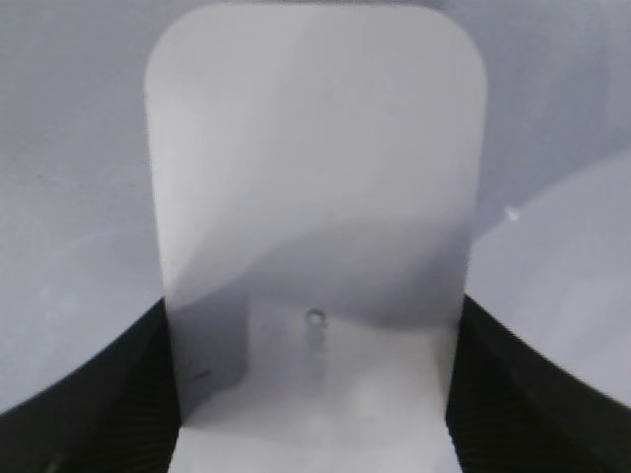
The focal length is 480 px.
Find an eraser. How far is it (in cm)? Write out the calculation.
Pixel: (315, 176)
Endpoints: (158, 237), (470, 237)
Span in pixels = 470 - 158 = 312 px
True span ≈ 6.0 cm
Depth = focal length · true span / span in pixels = 480 · 6.0 / 312 = 9.2 cm
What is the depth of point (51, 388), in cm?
7.8
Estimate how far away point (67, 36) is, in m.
0.123
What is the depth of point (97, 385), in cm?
7.8
